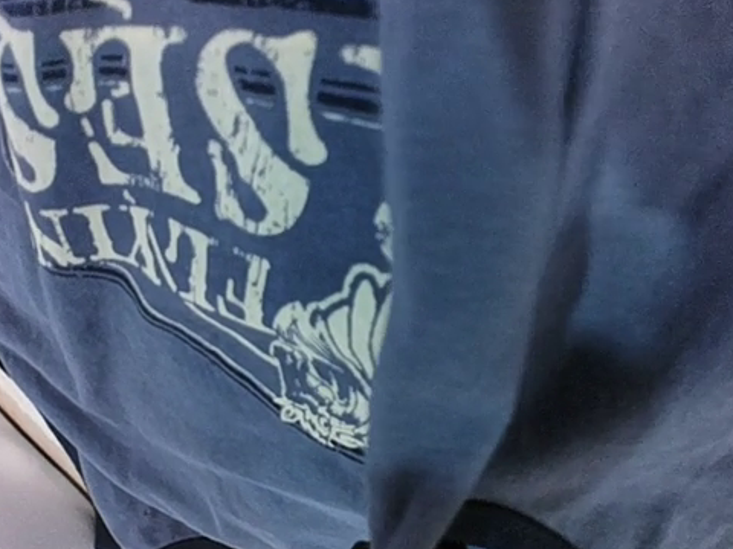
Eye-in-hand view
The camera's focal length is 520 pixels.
[INFO] nearest to cam (the surface at x=290, y=80|the surface at x=304, y=481): The surface at x=290, y=80
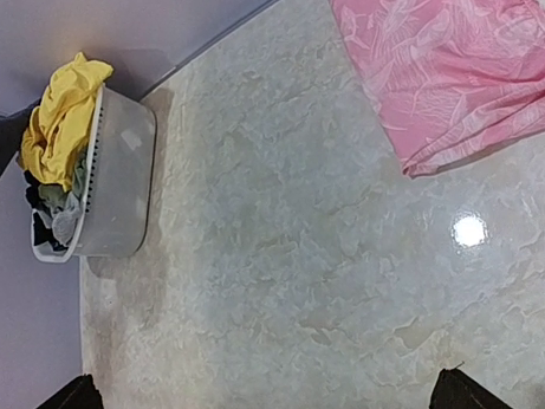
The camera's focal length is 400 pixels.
[INFO] nearest to cam (the surface at x=228, y=109|the surface at x=484, y=34): The surface at x=484, y=34
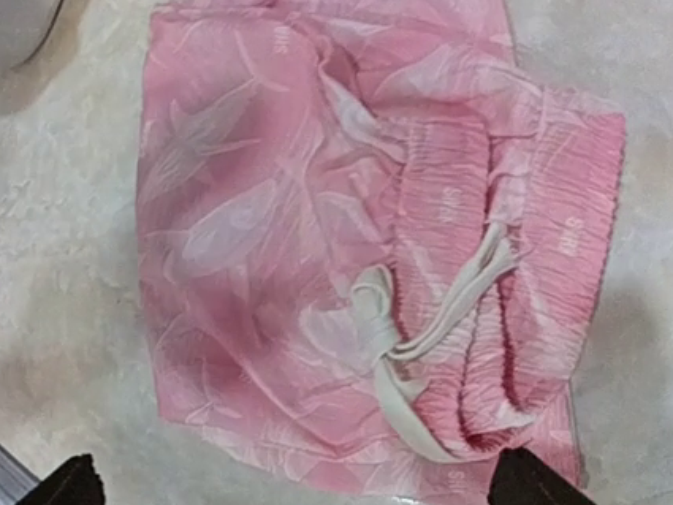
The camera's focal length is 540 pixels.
[INFO] nearest to cam (the surface at x=244, y=233|the surface at x=75, y=216): The surface at x=244, y=233
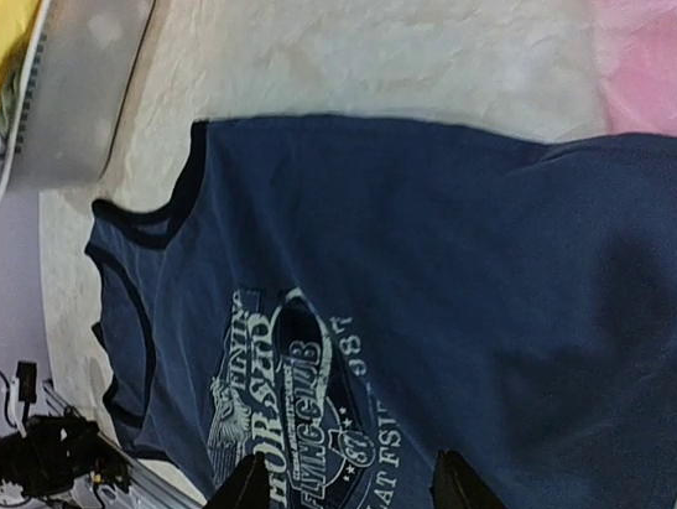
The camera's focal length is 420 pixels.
[INFO] nearest to cam (the surface at x=64, y=281|the surface at x=139, y=178): The surface at x=139, y=178
